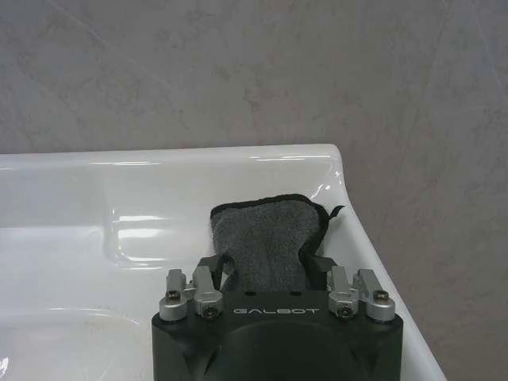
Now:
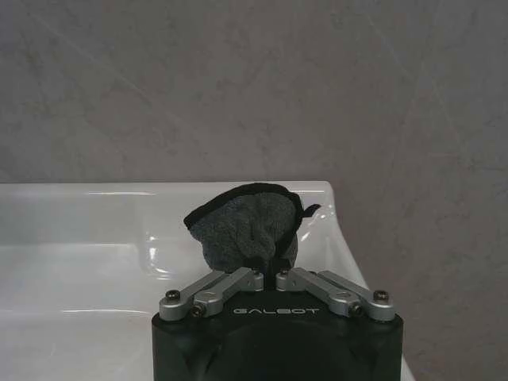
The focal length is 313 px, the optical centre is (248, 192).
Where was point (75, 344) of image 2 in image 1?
[17, 353]
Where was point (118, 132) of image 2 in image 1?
[68, 87]
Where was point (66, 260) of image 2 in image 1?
[16, 248]
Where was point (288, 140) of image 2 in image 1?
[283, 92]
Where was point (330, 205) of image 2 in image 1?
[337, 173]
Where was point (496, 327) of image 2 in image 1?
out of view
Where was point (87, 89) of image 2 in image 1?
[18, 26]
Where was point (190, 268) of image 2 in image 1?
[165, 254]
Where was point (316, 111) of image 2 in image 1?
[318, 52]
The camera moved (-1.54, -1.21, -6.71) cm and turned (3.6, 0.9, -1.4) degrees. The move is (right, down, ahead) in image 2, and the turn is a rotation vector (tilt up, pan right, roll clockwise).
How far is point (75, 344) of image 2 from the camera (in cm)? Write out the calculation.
Same point in image 1: (17, 353)
Lens distortion: small
Corrected for the turn = (17, 353) rotated by (-3.6, -0.9, 1.4) degrees = (-3, 375)
Shift in x = -3 − 75 = -78 px
Pixels from centre = -3 − 248 = -251 px
Depth = (focal length × move right − pixels from centre × move ahead) ÷ shift = (313 × (-1.54) − (-251) × (-6.71)) ÷ (-78) = (-482.02 − 1684.21) ÷ (-78) = -2166.23 ÷ (-78) = 27.8 cm
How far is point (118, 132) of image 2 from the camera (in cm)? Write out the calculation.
Same point in image 1: (68, 87)
Lens distortion: small
Corrected for the turn = (68, 87) rotated by (-3.6, -0.9, 1.4) degrees = (67, 103)
Shift in x = 67 − 118 = -51 px
Pixels from centre = 67 − 248 = -181 px
Depth = (focal length × move right − pixels from centre × move ahead) ÷ shift = (313 × (-1.54) − (-181) × (-6.71)) ÷ (-51) = (-482.02 − 1214.51) ÷ (-51) = -1696.53 ÷ (-51) = 33.3 cm
